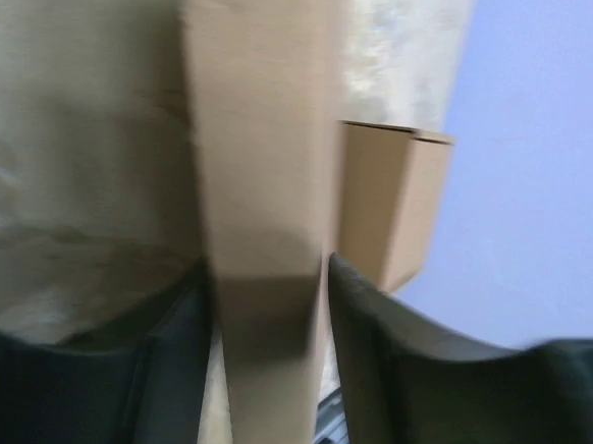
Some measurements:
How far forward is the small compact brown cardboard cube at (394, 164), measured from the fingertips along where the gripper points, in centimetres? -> 9.8 centimetres.
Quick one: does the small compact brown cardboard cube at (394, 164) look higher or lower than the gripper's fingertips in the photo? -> Higher.
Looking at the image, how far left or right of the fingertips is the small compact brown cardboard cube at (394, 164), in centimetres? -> 7.4 centimetres right.
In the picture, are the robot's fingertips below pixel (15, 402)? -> No.
